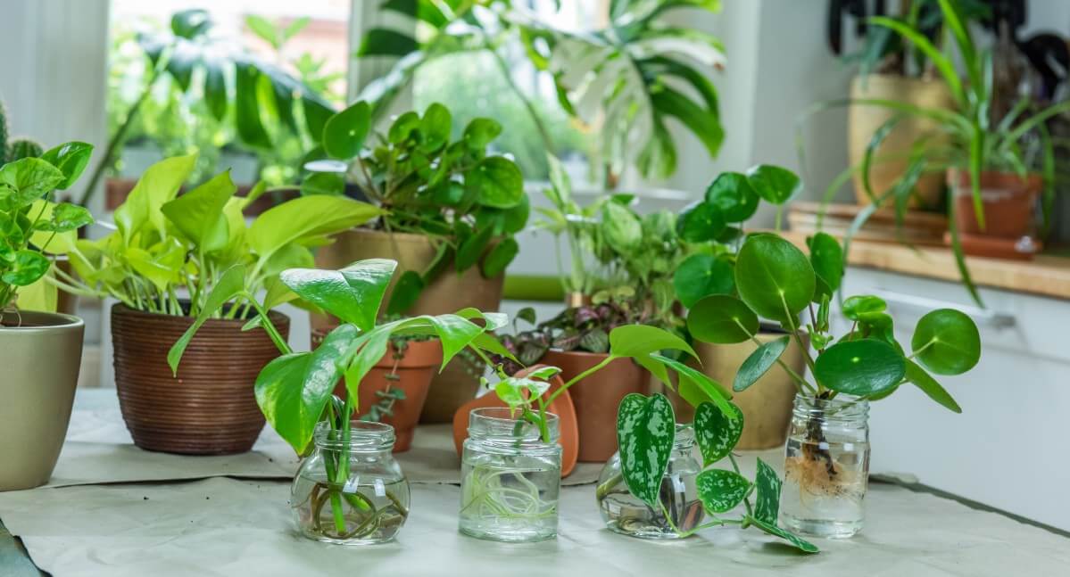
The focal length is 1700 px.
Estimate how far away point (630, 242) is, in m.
1.805
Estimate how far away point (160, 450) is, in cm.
161.3
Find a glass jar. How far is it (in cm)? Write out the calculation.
Position in the image: (826, 467)
Opposite edges: (820, 535), (833, 399)
Span in the image = sqrt((833 - 820)**2 + (535 - 399)**2) = 137 px
Actual span ~ 11.8 cm
Depth = focal length * actual span / span in the image = 1700 * 11.8 / 137 = 146.4 cm
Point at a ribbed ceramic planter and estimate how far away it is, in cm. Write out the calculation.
Position in the image: (197, 384)
Opposite edges: (116, 359), (259, 408)
Span in the image = sqrt((259 - 116)**2 + (408 - 359)**2) = 151 px
Actual span ~ 14.2 cm
Depth = focal length * actual span / span in the image = 1700 * 14.2 / 151 = 159.9 cm
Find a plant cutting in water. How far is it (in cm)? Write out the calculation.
Position in the image: (333, 361)
Opposite edges: (323, 534), (361, 262)
Span in the image = sqrt((361 - 323)**2 + (534 - 262)**2) = 275 px
Actual span ~ 20.4 cm
Depth = focal length * actual span / span in the image = 1700 * 20.4 / 275 = 126.1 cm
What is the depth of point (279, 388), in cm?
126.1
